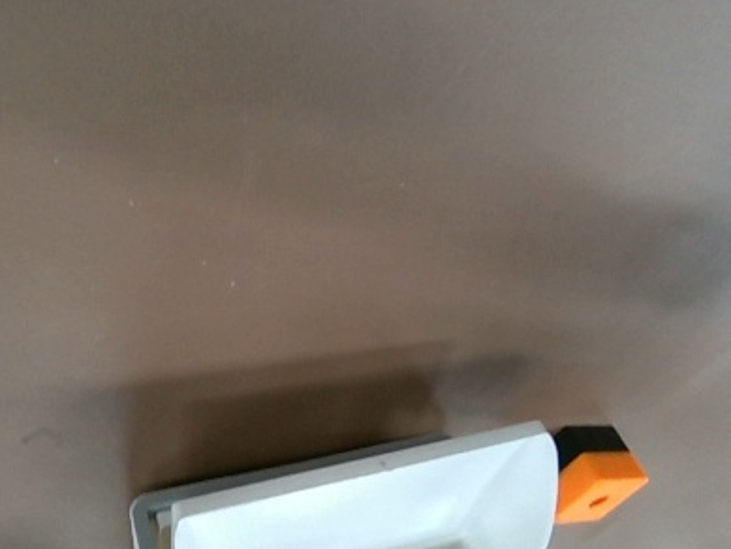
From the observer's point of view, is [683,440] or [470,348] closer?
[470,348]

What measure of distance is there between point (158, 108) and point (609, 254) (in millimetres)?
338

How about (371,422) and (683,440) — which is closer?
(371,422)

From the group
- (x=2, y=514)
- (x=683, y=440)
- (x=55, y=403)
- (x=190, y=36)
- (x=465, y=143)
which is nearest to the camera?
(x=190, y=36)

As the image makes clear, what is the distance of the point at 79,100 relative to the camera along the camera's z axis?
0.309 m

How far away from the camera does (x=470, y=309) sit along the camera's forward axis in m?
0.521

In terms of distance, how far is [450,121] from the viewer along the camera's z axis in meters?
0.393

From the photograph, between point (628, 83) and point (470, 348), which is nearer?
point (628, 83)

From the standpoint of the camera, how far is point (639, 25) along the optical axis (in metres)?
0.394

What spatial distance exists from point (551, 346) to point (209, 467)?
28.8cm

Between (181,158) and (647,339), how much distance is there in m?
0.452

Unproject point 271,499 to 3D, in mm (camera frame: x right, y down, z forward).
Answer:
(-56, 134, 423)

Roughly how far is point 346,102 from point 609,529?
0.851 m

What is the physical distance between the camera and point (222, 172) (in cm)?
36.2

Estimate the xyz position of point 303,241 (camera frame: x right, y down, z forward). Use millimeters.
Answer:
(-36, -18, 416)

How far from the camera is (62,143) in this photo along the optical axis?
320 millimetres

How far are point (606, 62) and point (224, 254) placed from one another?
0.735 ft

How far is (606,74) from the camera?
409 mm

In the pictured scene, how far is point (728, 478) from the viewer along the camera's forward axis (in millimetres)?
1009

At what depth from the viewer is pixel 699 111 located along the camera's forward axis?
0.457 m

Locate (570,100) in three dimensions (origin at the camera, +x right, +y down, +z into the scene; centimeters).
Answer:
(10.8, -9.2, 41.3)

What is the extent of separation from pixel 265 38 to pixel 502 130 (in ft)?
0.488

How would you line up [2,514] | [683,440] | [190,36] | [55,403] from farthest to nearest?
[683,440] > [2,514] > [55,403] > [190,36]
